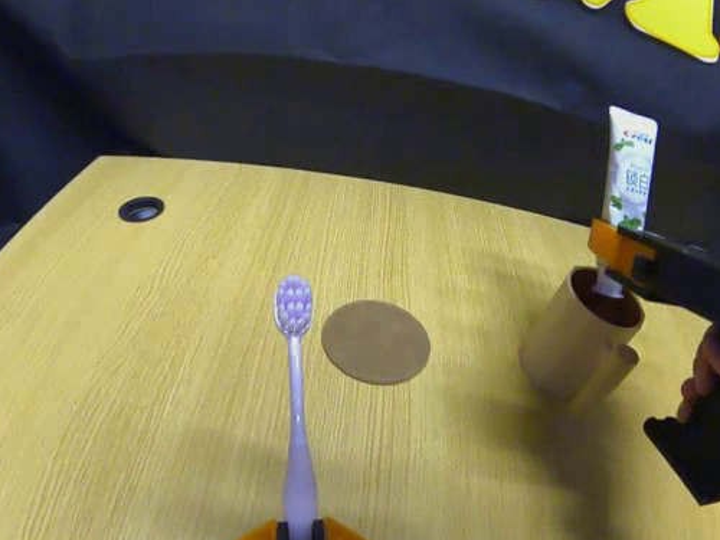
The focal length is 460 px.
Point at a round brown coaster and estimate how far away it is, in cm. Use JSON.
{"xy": [378, 344], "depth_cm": 36.6}
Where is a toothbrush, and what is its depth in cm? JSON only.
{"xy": [294, 291], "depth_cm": 17.5}
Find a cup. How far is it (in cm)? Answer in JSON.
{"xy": [576, 356], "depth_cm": 31.2}
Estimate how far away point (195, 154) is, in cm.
60.8
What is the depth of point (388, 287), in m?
0.42
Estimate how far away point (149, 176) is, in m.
0.55
